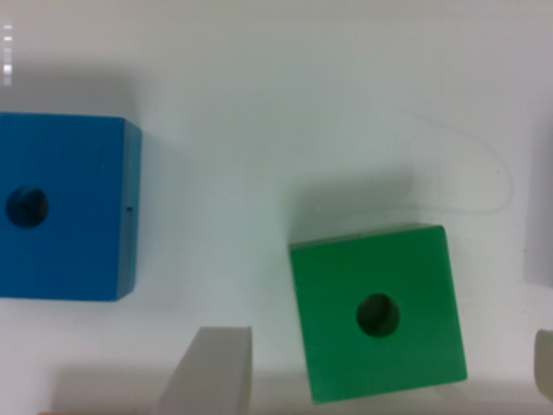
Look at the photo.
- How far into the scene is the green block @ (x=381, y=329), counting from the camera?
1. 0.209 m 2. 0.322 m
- 1
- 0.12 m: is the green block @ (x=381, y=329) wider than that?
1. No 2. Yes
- 1
